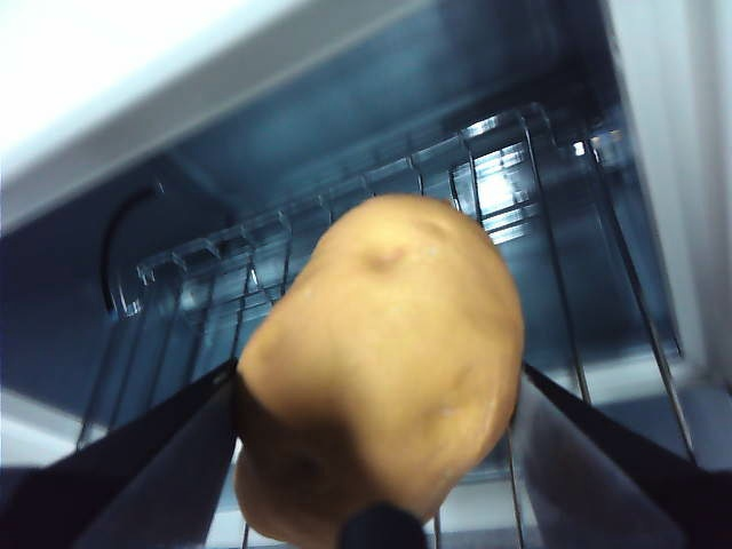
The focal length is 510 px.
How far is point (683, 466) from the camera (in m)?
0.08
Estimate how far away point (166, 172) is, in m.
0.34
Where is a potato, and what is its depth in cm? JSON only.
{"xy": [383, 371], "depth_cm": 9.5}
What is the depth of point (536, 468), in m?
0.11
